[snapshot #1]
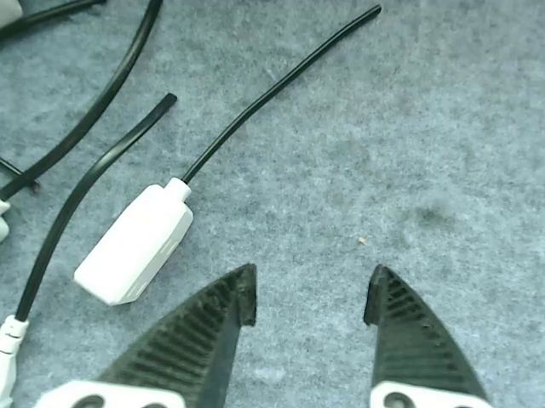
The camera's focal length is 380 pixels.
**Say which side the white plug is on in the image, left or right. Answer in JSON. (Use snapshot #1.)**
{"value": "left"}

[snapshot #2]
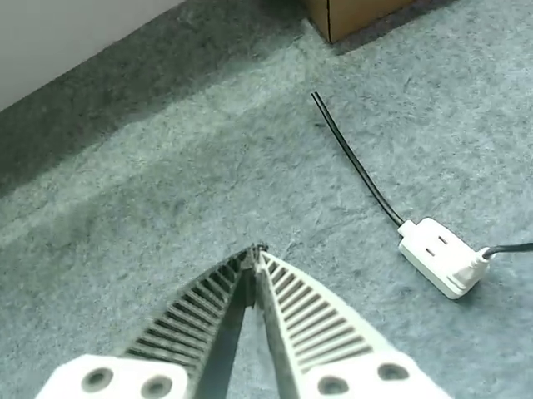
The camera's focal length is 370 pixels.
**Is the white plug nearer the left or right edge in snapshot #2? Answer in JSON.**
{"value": "right"}

